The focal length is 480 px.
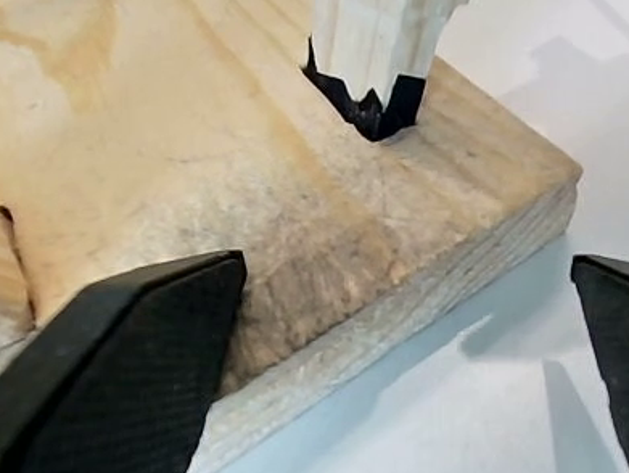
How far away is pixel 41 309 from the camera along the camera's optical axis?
109 millimetres

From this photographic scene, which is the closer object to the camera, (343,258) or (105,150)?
(343,258)

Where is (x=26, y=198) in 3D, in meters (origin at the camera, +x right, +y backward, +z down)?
(-0.065, -0.127, -0.009)

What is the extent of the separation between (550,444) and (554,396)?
1.1cm

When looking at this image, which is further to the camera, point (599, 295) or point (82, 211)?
point (82, 211)

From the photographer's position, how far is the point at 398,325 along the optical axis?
4.37 inches

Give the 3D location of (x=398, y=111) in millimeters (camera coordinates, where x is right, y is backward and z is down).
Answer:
(21, -118, -31)

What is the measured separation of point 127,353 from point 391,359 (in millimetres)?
65

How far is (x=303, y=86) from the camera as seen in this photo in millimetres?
142

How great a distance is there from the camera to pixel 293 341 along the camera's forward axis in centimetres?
9.4

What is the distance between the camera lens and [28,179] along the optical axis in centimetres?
13.0

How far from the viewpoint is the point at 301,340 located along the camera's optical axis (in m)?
0.094

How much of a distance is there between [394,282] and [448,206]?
2.3 cm

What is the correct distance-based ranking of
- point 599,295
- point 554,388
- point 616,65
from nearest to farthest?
point 599,295 → point 554,388 → point 616,65

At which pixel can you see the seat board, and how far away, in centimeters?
(121, 103), 13.8 centimeters

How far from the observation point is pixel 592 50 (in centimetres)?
16.1

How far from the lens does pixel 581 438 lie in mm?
98

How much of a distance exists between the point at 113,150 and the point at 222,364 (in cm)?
6.5
